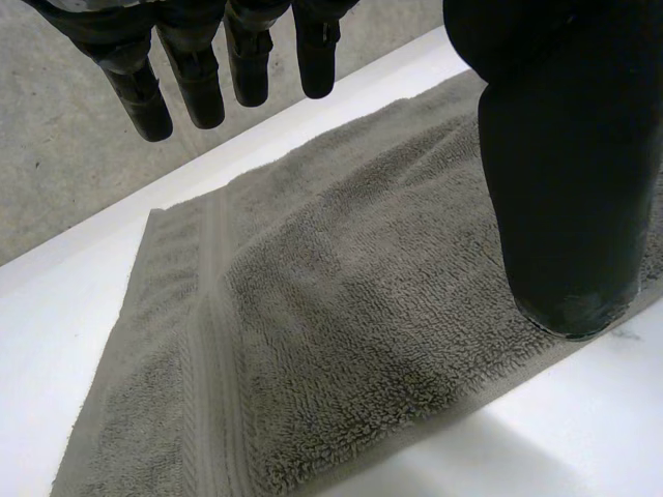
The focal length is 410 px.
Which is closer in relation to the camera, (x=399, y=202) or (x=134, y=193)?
(x=399, y=202)

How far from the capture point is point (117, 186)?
64.8cm

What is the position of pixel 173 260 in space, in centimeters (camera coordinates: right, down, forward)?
(-13.9, 0.7, 35.5)

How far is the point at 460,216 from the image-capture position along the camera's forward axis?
26.8 cm

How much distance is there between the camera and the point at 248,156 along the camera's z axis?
627 mm

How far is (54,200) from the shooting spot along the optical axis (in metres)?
0.606

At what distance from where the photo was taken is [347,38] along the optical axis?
2.640 ft

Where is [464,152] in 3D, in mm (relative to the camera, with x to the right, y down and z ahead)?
(100, -75, 306)

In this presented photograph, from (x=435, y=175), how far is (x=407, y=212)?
41 mm

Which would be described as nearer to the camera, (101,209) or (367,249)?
(367,249)

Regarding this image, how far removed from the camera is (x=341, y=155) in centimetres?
40.6

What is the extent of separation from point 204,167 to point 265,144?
10.5 cm

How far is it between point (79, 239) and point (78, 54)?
0.265 metres

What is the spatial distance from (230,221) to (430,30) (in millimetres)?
783

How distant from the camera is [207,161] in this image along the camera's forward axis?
2.198 ft

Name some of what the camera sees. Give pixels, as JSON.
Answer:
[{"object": "towel", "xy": [312, 343]}]

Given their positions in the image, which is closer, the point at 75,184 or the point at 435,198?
the point at 435,198

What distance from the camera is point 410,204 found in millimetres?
288
